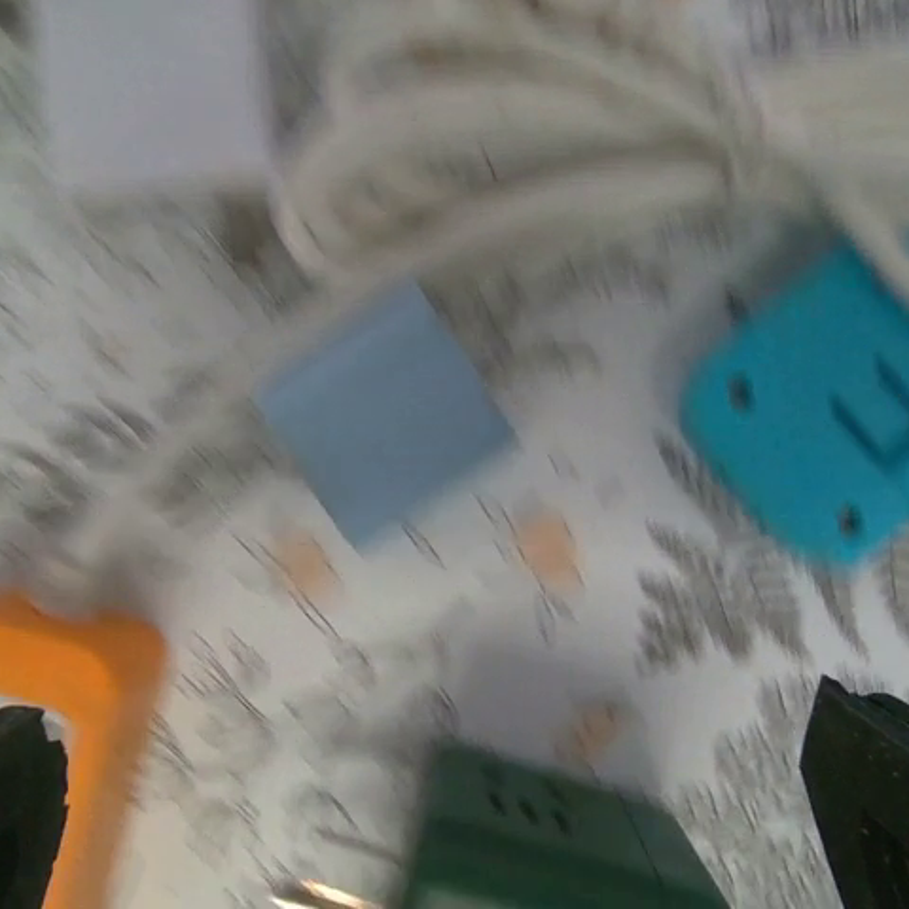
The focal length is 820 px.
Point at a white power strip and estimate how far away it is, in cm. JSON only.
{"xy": [150, 61], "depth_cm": 17.2}
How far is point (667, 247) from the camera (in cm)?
19.2
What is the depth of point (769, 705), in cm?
18.7
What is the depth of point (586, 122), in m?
0.17
